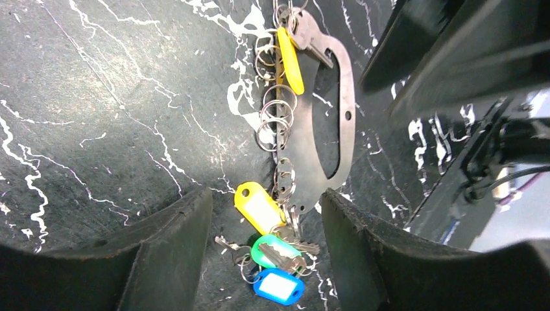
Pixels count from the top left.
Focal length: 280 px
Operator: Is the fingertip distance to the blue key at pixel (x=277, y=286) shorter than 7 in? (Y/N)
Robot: Y
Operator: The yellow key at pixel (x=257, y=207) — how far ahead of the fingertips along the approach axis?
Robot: approx. 0.6 in
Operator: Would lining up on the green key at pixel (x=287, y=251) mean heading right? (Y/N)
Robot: Y
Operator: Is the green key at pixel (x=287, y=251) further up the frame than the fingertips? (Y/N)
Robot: N
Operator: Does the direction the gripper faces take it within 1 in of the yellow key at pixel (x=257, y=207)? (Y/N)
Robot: N
